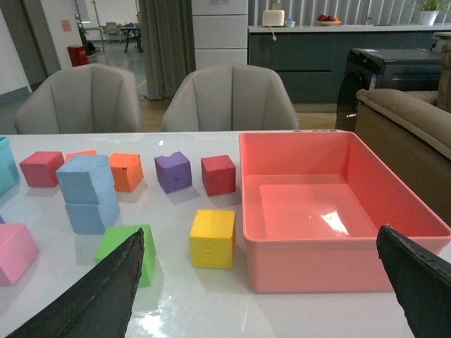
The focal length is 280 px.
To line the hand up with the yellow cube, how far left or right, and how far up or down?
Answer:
left 1.1 inches / down 7.9 inches
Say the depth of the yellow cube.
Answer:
~15.2 inches
